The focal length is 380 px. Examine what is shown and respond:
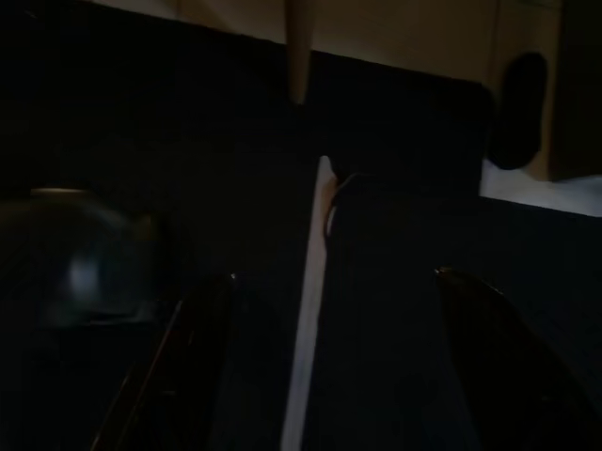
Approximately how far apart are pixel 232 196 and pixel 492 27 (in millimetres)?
592

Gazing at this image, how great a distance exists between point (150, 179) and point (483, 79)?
0.633 meters

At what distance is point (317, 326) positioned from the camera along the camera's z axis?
646mm

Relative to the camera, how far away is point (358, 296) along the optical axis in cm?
65.9

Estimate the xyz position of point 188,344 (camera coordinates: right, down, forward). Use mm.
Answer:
(-22, 24, 75)

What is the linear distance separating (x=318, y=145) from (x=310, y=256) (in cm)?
19.3

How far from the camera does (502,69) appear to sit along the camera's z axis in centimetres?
72.6

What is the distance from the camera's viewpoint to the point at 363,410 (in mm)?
654

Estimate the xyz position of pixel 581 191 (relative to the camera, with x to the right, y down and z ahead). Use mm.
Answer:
(560, -58, 757)

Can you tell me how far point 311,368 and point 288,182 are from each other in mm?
317

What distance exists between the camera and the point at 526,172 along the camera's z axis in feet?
2.393

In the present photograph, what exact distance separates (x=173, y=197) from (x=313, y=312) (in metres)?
0.300

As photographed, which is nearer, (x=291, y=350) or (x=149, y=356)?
(x=149, y=356)

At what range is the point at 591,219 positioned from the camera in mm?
763

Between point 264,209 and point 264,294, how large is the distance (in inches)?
5.54

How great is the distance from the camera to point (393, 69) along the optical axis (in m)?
0.692

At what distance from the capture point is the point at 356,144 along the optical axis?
2.206 feet

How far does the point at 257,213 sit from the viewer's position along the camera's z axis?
63.6cm

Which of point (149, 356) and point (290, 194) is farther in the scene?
point (290, 194)

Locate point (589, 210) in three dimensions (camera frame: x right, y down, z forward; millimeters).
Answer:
(579, -19, 762)
